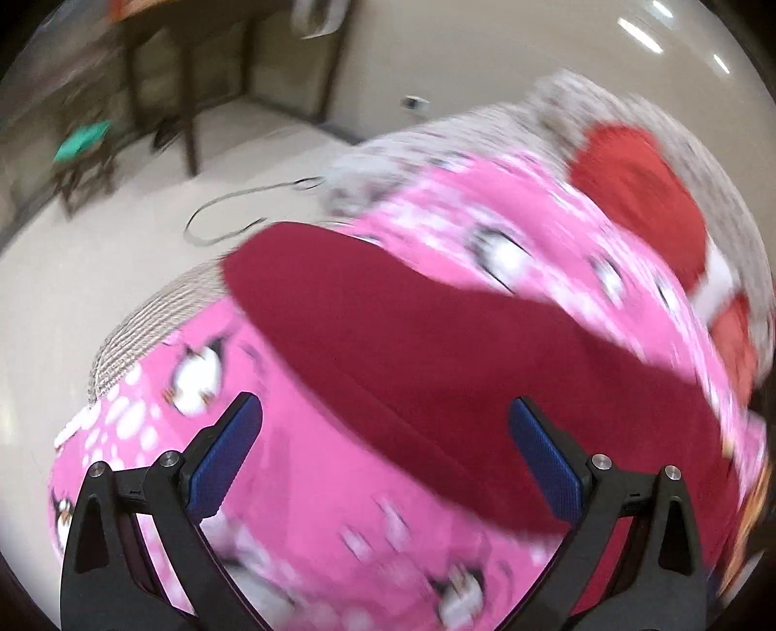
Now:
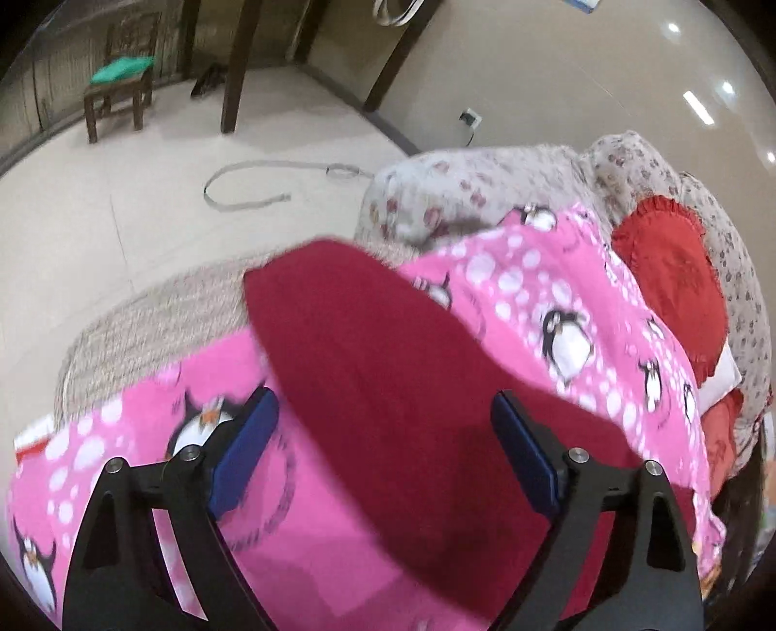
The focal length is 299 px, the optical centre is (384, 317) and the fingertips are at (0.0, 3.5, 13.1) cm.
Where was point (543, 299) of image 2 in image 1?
[465, 223]
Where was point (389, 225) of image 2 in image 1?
[339, 209]
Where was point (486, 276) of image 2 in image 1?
[412, 219]
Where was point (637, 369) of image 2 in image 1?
[586, 265]
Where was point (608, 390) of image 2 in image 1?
[556, 287]
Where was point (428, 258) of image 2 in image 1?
[361, 218]
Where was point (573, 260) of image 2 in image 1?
[494, 188]
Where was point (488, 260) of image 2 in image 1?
[411, 207]
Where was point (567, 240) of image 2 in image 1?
[486, 174]
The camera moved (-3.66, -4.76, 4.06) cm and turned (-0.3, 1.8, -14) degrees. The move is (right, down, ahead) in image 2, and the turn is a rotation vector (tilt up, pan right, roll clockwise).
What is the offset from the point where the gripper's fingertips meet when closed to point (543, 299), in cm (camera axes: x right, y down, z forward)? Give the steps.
Match in image 1: (465, 223)
Lens distortion: too large to triangulate
Estimated depth ≈ 19.6 cm
Right of the camera ≈ 11.6 cm
Down from the camera ≈ -1.3 cm
Offset = (right, down, depth) − fingertips = (11.6, -1.3, 19.6) − (0.0, 3.5, 13.1) = (11.6, -4.8, 6.5) cm
Would the fingertips close on that exact spot? no
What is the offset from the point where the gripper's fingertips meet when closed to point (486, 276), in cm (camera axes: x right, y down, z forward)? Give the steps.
Match in image 1: (412, 219)
Lens distortion: small
Without the rotation = (412, 219) rotated by (0.3, -1.8, 14) degrees = (426, 226)
Shift in x = 426 − 486 = -60 px
Pixels from centre = 426 − 384 = 42 px
Depth = (focal length × move right − pixels from centre × move ahead) / shift = (299 × (-3.66) − 42 × 4.06) / (-60) = (-1094.34 − 170.52) / (-60) = -1264.86 / (-60) = 21.1 cm
Right of the camera ≈ 7.5 cm
Down from the camera ≈ -3.0 cm
Offset = (right, down, depth) − fingertips = (7.5, -3.0, 21.1) − (0.0, 3.5, 13.1) = (7.5, -6.5, 8.0) cm
Would the fingertips close on that exact spot? no
